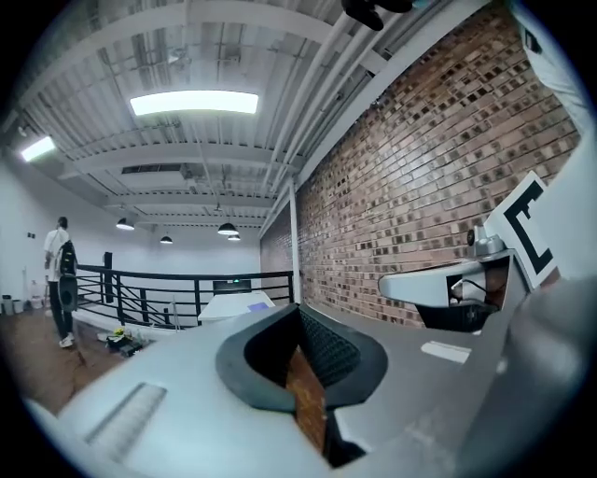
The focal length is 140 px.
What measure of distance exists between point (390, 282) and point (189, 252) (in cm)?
734.3

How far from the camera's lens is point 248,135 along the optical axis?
6.084 ft

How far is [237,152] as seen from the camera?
1.95 metres

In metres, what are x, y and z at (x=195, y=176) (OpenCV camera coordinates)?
(-2.061, -1.193, 2.339)

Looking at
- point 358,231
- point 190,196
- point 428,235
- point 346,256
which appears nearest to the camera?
point 428,235

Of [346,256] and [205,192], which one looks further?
[205,192]

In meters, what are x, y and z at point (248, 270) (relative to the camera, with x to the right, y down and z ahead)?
(-2.387, 1.642, 6.473)

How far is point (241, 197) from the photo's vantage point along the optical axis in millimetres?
3769

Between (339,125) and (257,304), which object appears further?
(339,125)

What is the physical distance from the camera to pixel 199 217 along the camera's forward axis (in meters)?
4.91

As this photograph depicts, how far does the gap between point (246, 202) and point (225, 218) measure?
2.23 meters

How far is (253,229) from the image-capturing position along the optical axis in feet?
22.74

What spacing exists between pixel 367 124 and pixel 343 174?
0.52 meters

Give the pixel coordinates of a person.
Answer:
(61, 281)

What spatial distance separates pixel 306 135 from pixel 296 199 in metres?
1.18

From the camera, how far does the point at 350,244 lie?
1.24 metres

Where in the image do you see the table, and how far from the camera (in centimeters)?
[229,307], 107.9 centimeters

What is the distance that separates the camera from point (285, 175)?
9.505 feet

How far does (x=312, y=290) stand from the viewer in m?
1.90
